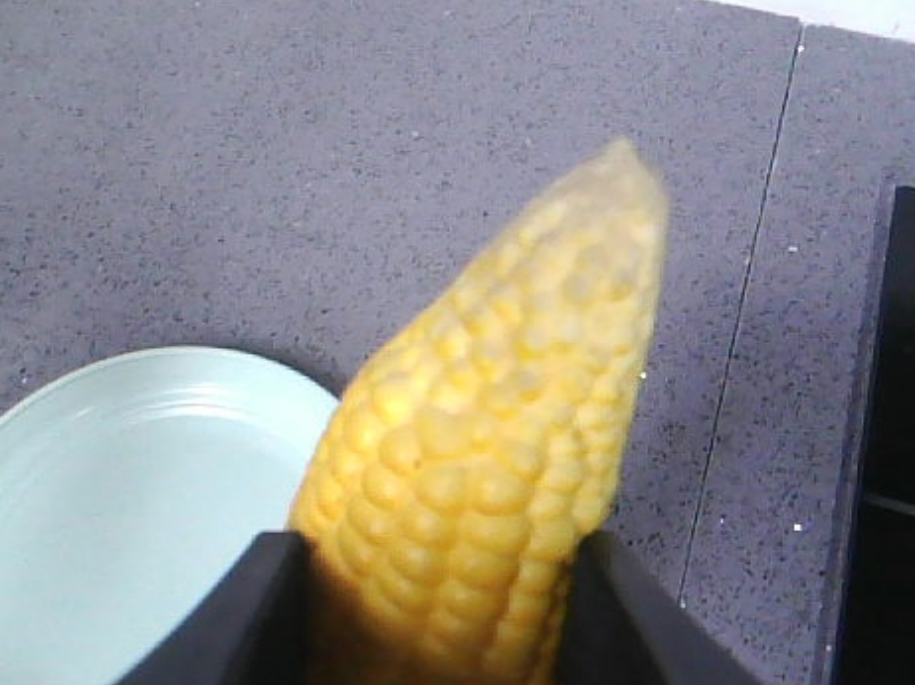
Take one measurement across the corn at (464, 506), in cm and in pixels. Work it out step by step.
Real size ≈ 3.3 cm
Endpoints: (312, 464), (579, 539)
Size in the image = sqrt((579 - 312)^2 + (539 - 464)^2) = 277 px
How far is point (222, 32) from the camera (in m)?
0.56
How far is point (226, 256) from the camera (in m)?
0.48
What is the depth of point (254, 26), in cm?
56.4
